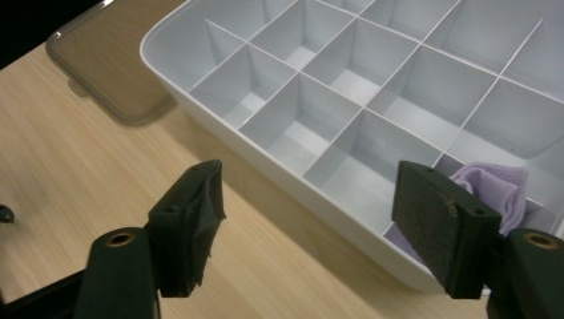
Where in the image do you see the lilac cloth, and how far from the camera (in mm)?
(494, 186), 182 mm

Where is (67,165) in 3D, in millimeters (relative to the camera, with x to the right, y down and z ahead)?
(-221, 6, 295)

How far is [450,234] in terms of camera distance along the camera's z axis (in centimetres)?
7.2

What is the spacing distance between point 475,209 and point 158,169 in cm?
26.5

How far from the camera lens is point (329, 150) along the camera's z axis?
0.21 metres

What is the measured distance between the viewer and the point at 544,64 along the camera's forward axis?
0.25 metres

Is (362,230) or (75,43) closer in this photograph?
(362,230)

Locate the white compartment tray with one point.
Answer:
[201, 100]

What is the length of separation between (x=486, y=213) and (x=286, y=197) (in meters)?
0.18

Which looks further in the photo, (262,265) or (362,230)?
(262,265)

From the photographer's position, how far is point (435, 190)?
0.08m

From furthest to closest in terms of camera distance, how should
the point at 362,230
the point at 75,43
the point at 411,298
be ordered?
the point at 75,43 → the point at 411,298 → the point at 362,230

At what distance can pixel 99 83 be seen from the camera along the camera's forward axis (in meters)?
0.34

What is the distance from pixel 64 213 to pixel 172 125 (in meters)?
0.13

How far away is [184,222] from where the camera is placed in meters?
0.07

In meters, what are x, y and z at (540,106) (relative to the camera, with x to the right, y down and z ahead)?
(0.188, -0.038, 0.209)

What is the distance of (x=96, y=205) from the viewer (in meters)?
0.27

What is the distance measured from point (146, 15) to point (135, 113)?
16.2cm

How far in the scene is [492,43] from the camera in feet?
0.87
